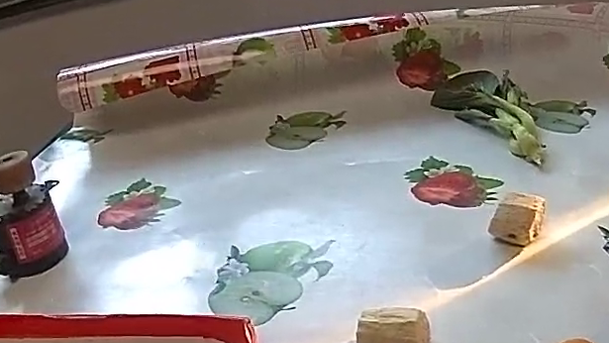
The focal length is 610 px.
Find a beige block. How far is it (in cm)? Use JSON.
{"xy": [384, 332], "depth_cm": 31.9}
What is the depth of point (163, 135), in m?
0.661
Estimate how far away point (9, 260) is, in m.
0.447
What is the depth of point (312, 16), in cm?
136.8
